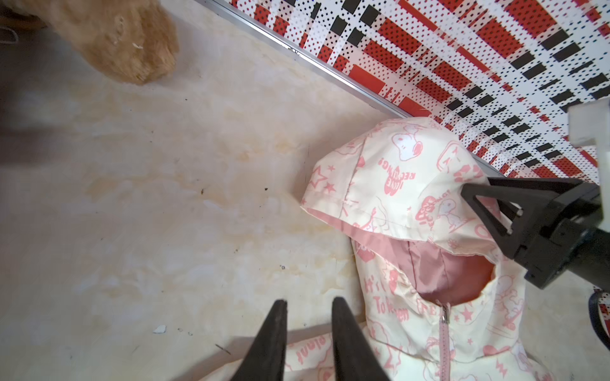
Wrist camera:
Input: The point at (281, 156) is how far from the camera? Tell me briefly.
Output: 24.6 centimeters.
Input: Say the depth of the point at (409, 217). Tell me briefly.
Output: About 25.2 centimeters.
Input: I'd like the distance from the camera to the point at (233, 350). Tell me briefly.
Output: The camera is 16.9 centimeters from the point at (233, 350).
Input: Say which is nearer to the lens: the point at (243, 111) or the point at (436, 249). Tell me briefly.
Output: That would be the point at (243, 111).
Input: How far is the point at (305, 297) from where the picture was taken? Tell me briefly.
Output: It's roughly 20.7 centimeters from the lens.
